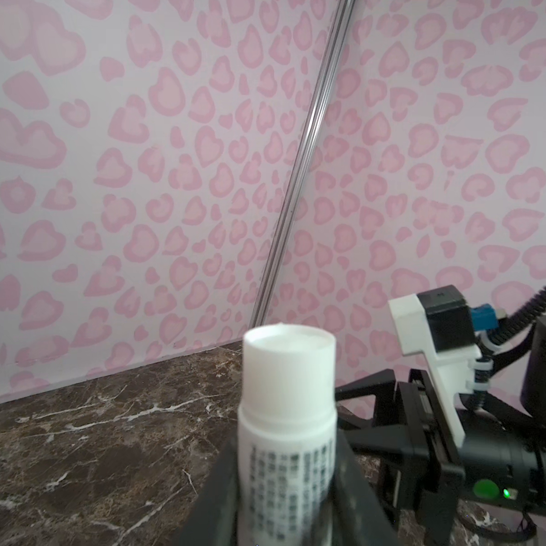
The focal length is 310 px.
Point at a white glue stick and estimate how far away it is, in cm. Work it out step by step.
Pixel: (287, 412)
Edge pixels: (237, 434), (335, 434)
Apparent size = 335 − 237 = 98 px
Actual size ≈ 2.3 cm
Depth = focal length × actual size ÷ apparent size = 310 × 2.3 ÷ 98 = 7.3 cm
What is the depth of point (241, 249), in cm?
82.5
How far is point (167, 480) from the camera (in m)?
0.439
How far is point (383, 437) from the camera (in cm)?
20.2
